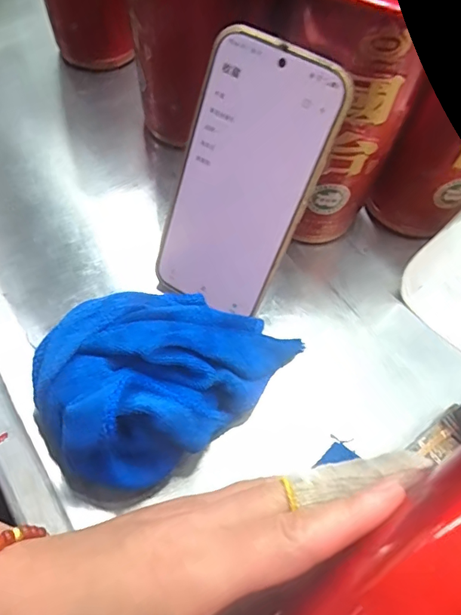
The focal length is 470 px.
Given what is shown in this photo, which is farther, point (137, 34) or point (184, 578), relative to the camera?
point (137, 34)

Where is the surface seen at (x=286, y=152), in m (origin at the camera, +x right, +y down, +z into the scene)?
(0.029, -0.080, 0.241)

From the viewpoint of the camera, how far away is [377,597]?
6.13 inches

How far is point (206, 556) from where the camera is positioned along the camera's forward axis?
0.526ft

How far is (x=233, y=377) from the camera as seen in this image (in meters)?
0.264

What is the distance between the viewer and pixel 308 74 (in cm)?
22.1

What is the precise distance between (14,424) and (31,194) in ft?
0.574

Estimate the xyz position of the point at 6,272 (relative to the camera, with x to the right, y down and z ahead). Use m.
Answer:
(-0.151, -0.024, 0.316)

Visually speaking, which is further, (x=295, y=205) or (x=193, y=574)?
(x=295, y=205)

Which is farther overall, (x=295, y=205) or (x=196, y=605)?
(x=295, y=205)

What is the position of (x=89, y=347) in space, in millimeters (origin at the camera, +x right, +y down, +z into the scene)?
(-74, 21, 247)

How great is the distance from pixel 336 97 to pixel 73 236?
20.4 centimetres

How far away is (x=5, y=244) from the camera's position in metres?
0.328

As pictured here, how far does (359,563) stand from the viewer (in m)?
0.163

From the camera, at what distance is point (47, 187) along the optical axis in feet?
1.161

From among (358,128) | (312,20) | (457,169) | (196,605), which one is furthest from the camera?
(457,169)

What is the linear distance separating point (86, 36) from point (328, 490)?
1.397 feet

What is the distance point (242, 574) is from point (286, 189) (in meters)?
0.180

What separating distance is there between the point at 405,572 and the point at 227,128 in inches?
8.45

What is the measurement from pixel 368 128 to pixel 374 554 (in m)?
0.203

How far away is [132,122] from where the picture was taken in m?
0.392

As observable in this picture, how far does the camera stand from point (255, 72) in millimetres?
231

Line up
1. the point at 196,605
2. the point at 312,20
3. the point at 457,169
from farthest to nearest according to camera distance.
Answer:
1. the point at 457,169
2. the point at 312,20
3. the point at 196,605
